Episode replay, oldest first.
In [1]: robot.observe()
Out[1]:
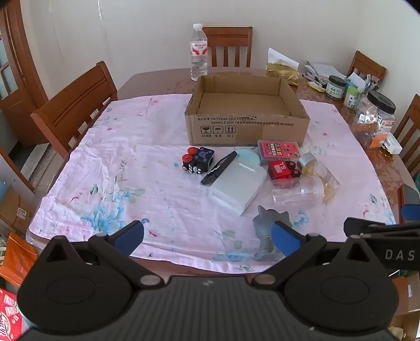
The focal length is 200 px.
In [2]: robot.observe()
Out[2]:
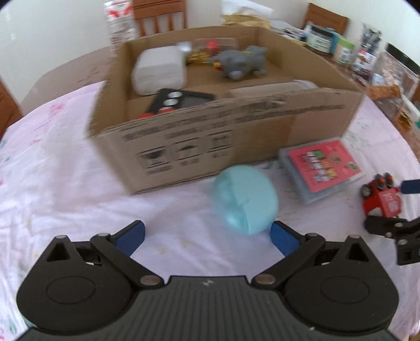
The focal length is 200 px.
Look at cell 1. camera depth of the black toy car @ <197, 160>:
35.0 cm
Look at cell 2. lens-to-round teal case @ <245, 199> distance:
13.2 cm
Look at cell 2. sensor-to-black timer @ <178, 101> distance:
19.9 cm
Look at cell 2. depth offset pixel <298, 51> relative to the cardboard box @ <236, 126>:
8.2 cm
